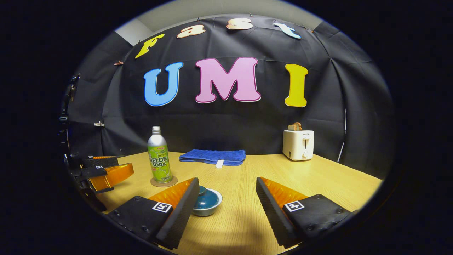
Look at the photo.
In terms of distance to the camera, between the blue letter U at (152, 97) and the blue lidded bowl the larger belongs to the blue letter U.
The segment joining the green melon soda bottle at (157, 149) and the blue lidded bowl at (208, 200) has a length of 220 millimetres.
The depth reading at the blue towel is 591 millimetres.
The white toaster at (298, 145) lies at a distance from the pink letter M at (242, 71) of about 550 millimetres.
